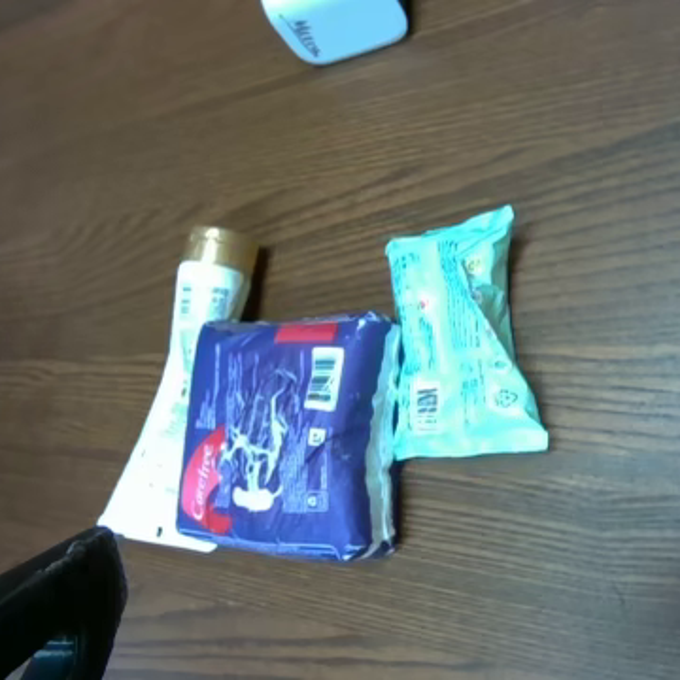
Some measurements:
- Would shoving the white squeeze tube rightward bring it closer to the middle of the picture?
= yes
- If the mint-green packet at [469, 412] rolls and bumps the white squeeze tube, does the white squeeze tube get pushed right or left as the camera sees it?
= left
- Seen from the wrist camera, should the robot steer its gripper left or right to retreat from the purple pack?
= right
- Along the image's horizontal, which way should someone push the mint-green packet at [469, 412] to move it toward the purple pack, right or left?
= left
